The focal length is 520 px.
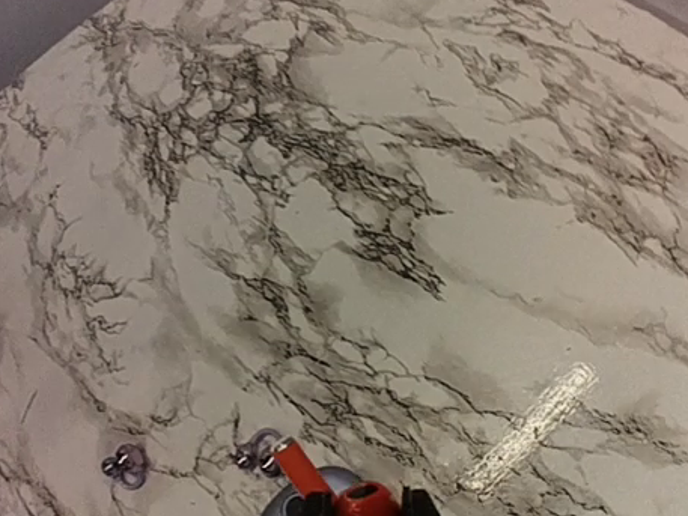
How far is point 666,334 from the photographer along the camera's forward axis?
0.828 feet

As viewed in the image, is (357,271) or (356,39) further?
(356,39)

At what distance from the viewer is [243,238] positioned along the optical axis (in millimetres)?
340

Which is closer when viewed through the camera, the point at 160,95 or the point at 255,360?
the point at 255,360

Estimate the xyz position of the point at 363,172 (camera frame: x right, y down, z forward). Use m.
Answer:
(0.013, -0.057, 0.344)

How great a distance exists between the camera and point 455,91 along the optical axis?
36.2cm

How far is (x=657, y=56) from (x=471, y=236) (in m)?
0.231

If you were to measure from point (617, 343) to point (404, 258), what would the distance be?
135 millimetres

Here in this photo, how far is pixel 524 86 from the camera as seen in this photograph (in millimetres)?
352

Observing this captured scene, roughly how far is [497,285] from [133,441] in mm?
240

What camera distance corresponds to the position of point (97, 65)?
0.483 m

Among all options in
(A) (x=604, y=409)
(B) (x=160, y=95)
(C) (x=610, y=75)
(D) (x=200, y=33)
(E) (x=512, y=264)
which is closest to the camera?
(A) (x=604, y=409)

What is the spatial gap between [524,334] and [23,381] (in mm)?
344

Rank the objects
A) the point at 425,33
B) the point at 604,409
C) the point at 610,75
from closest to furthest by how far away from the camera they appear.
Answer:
the point at 604,409
the point at 610,75
the point at 425,33

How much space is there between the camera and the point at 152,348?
0.316 m

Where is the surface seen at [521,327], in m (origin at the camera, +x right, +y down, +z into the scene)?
(0.098, 0.039, 0.275)

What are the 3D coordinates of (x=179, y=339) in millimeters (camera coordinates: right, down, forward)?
(-104, 51, 316)

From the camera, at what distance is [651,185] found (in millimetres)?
295

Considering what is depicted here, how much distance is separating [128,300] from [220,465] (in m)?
0.134

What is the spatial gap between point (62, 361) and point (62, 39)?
19.09 inches

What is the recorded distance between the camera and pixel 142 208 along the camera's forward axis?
0.372 m

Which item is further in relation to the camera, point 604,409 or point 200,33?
point 200,33

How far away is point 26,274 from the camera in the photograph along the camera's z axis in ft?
1.220
